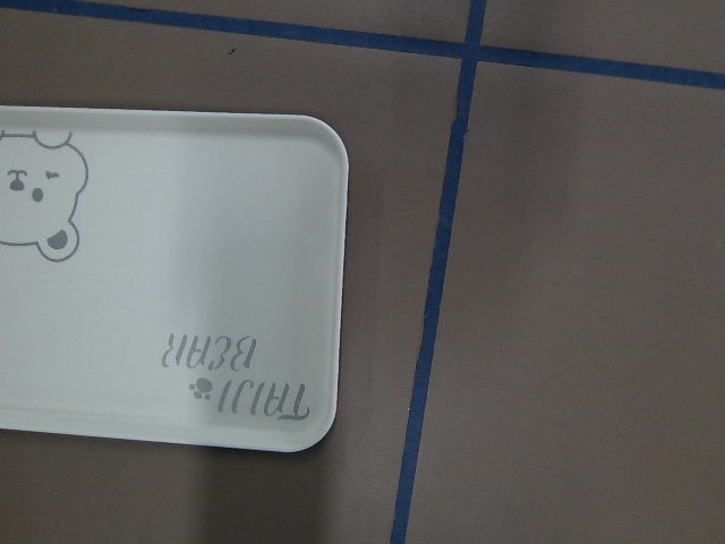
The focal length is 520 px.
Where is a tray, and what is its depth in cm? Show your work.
Location: (172, 240)
Edge pixels: (164, 441), (174, 112)
Apparent size = √((174 − 164)² + (441 − 112)²) = 329 px
Actual size ≈ 22.3 cm
Distance from the camera = focal length × actual size / apparent size = 520 × 22.3 / 329 = 35.2 cm
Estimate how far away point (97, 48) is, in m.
0.36
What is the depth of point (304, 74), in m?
0.35
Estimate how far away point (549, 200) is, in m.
0.34
